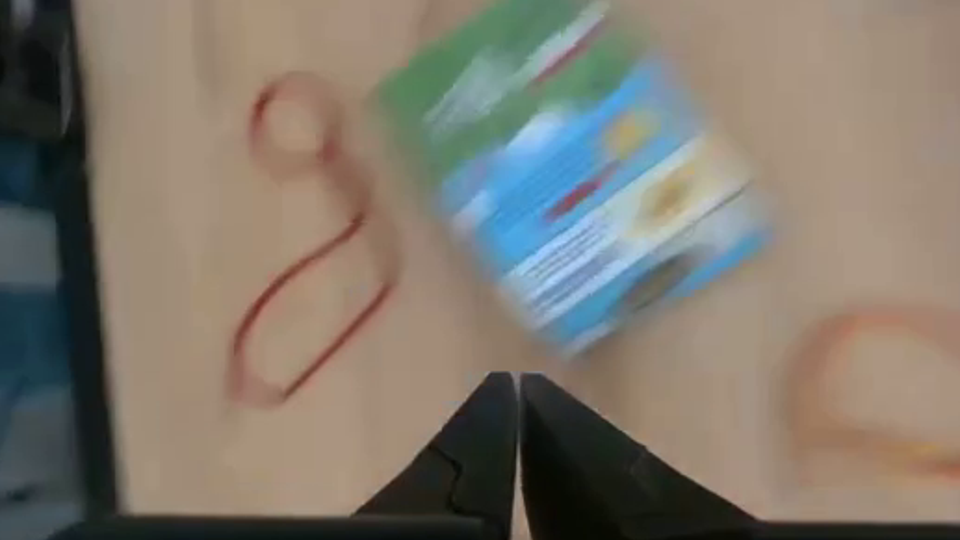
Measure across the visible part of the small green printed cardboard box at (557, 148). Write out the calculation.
True size ≈ 10.8 cm
Edges: (460, 24), (675, 298)
Size in pixels = √((675 - 460)² + (298 - 24)²) = 348 px
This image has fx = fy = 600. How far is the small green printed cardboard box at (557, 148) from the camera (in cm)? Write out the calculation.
Depth = focal length × true size / size in pixels = 600 × 10.8 / 348 = 18.6 cm
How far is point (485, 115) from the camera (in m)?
0.186
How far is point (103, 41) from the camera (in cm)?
25.3
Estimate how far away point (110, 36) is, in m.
0.252
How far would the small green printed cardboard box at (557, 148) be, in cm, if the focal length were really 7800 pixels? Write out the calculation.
Depth = focal length × true size / size in pixels = 7800 × 10.8 / 348 = 242.1 cm
